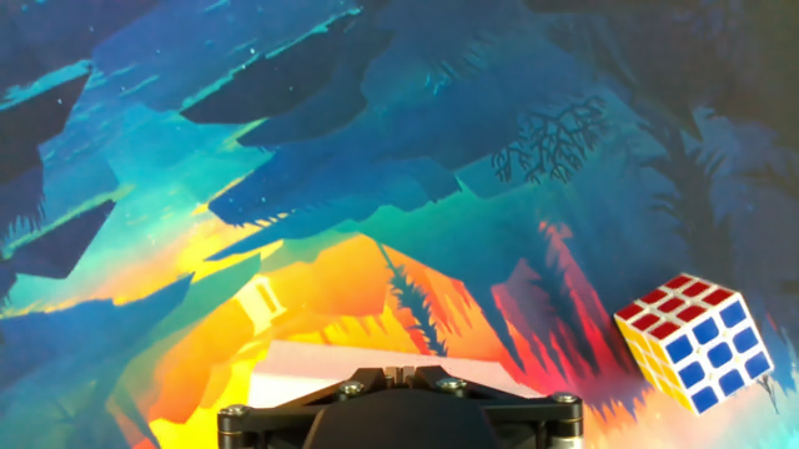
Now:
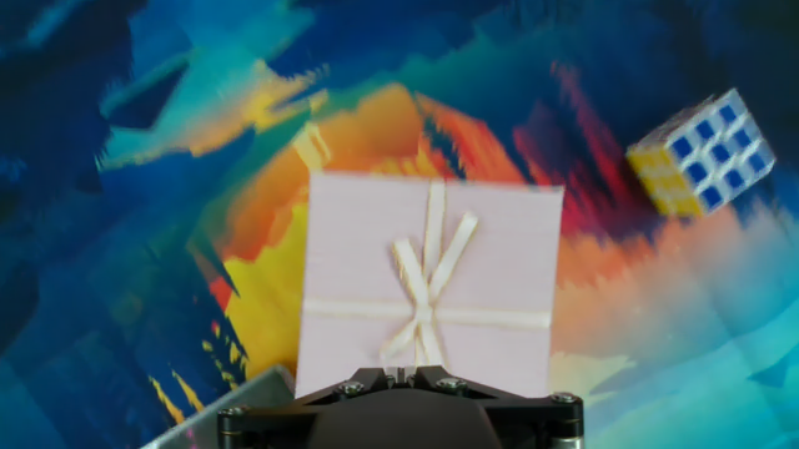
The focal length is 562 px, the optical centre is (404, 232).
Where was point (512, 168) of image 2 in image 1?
[488, 330]
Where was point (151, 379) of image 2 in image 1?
out of view
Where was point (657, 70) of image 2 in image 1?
[658, 232]
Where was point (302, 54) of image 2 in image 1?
[254, 197]
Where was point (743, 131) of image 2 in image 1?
[745, 337]
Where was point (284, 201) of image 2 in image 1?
[222, 359]
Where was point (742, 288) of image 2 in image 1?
out of view
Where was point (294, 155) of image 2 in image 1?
[237, 308]
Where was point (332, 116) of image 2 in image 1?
[286, 267]
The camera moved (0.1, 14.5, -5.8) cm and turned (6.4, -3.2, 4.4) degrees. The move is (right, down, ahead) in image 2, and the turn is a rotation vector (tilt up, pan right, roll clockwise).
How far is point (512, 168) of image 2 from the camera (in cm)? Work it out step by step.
In image 1: (488, 330)
Lens distortion: small
Corrected for the turn = (488, 330) rotated by (-6.4, 3.2, -4.4) degrees = (533, 389)
Parallax in y = 389 - 168 = 221 px
Pixels from centre = 389 - 232 = 157 px
Depth = (focal length · move down - pixels from centre · move ahead) / parallax = (562 · 14.5 - 157 · (-5.8)) / 221 = (8149 - (-910.6)) / 221 = 9059.6 / 221 = 41.0 cm
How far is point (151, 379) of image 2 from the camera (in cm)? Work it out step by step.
In image 1: out of view, so can't triangulate
Estimated depth ≈ 39.4 cm
